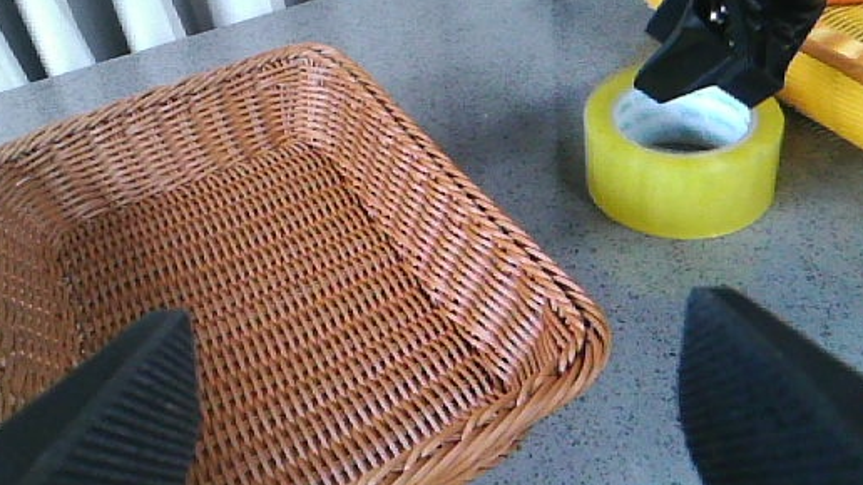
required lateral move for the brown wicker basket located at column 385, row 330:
Left.
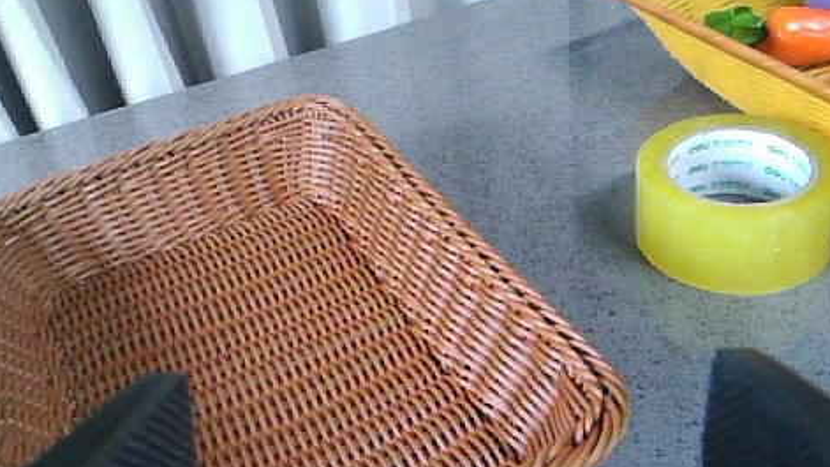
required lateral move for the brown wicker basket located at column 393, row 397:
Left.
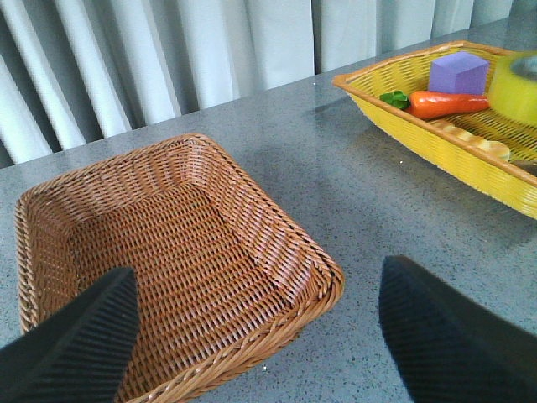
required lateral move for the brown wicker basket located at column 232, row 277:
Left.
